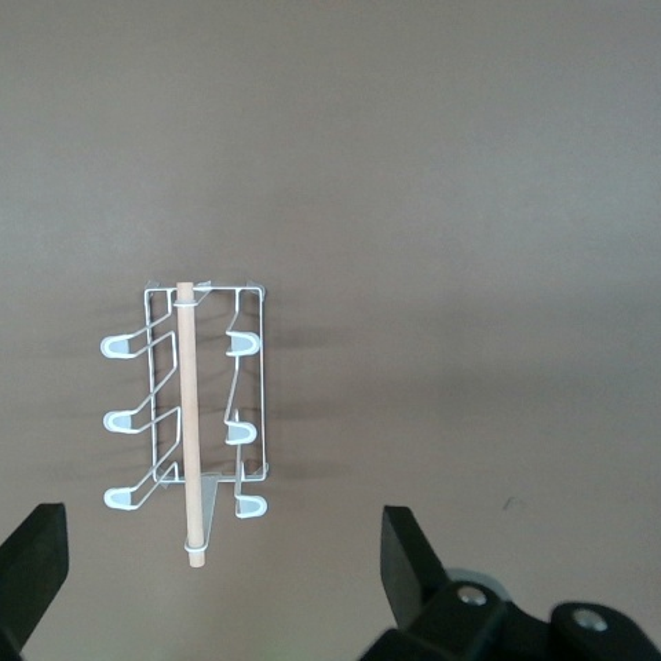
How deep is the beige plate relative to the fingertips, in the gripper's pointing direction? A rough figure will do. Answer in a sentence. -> This photo doesn't show any beige plate.
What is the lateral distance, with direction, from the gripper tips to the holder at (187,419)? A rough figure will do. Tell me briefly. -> 49 mm left, roughly.
